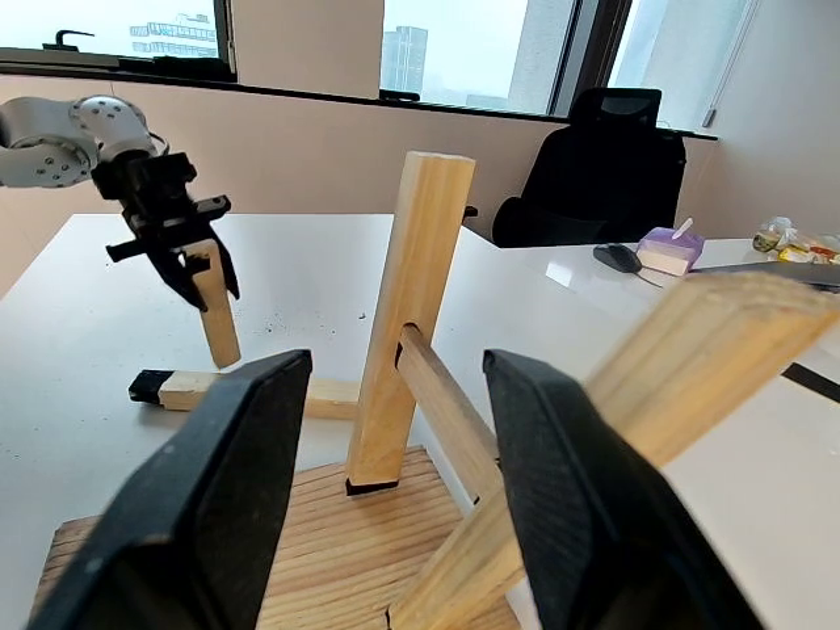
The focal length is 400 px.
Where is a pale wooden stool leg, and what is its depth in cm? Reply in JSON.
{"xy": [436, 180], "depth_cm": 20.8}
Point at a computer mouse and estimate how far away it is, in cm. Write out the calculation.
Pixel: (613, 255)
Opposite edges: (596, 245), (640, 267)
Size in the image = sqrt((640 - 596)**2 + (267 - 245)**2) = 49 px
Real size ~ 9.6 cm
Distance from the camera = focal length * real size / size in the image = 400 * 9.6 / 49 = 78.4 cm
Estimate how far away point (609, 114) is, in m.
1.40
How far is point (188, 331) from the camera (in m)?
0.45
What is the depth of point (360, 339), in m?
0.47
